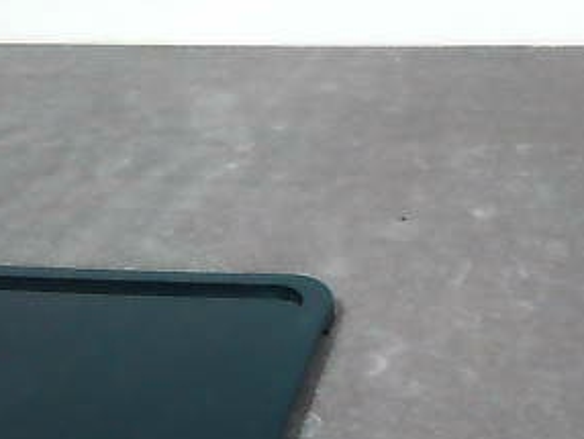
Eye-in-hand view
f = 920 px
From the camera, how far is pixel (544,74)?
The camera sees pixel (544,74) at a depth of 64.3cm.

Which is the far one, pixel (462,284) or pixel (411,56)?
From the camera's viewpoint, the farther of pixel (462,284) and pixel (411,56) is pixel (411,56).

Who's closer to the camera, pixel (511,119) or pixel (276,299)?
In the comparison between pixel (511,119) and pixel (276,299), the closer to the camera is pixel (276,299).

need distance pixel (411,56) to pixel (462,284)
The real-world distance between pixel (411,56) and pixel (462,284) is approximately 33.4cm.

Straight-line distance, pixel (290,227) to pixel (544,74)?
A string stretched from pixel (290,227) to pixel (544,74) would measure 27.1cm.

Depth estimate for pixel (290,227), please.
Pixel (290,227) appears at a camera distance of 46.7cm.

Determine the distance from pixel (505,176) to pixel (276,299).
A string stretched from pixel (505,176) to pixel (276,299) would measure 16.9cm.

Distance from camera to pixel (505,176): does it exceed 28cm? Answer yes or no.
yes

